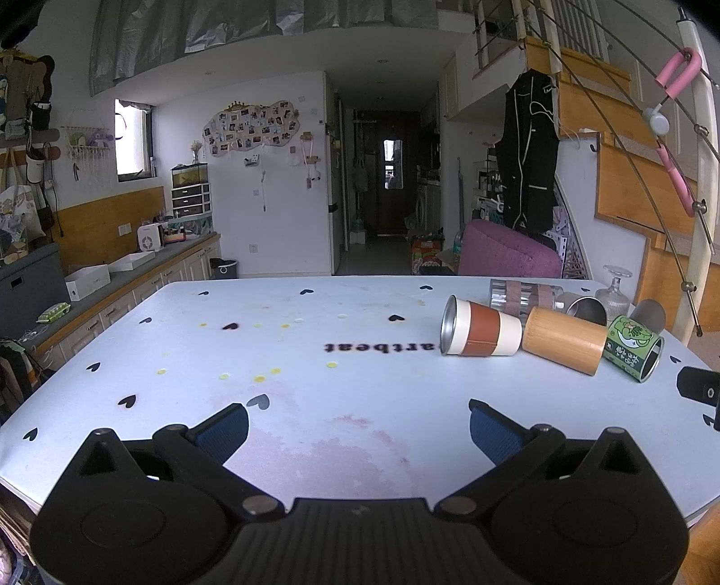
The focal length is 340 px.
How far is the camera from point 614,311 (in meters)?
0.44

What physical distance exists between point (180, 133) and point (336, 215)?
5.893 ft

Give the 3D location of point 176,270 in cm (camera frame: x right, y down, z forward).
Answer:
(-135.6, -43.2, 220.6)

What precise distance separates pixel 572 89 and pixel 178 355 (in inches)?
51.32

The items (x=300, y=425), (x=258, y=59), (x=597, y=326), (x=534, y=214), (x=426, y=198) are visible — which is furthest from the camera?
(x=426, y=198)

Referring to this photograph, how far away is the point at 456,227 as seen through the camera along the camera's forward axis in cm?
275.8

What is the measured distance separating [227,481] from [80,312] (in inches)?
70.85

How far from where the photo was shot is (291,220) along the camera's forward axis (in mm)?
2846

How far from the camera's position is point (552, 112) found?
0.81m

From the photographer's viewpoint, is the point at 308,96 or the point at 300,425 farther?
the point at 308,96

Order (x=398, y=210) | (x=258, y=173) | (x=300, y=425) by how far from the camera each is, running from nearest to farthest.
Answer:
(x=300, y=425)
(x=258, y=173)
(x=398, y=210)

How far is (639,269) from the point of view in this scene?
1.889 feet

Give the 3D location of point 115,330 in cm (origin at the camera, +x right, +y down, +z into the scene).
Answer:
(-49.2, 0.3, 55.0)

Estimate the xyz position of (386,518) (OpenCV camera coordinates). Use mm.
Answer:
(5, 35, 55)

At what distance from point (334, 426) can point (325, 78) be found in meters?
2.99

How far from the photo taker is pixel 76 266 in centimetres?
168.1

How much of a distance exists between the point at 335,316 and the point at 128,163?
2976 mm

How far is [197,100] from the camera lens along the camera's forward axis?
2.33 metres

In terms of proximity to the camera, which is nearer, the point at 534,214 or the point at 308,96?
the point at 534,214

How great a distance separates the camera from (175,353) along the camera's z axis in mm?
471

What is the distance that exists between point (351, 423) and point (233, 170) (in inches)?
117.33

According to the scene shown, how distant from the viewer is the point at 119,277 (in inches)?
66.92
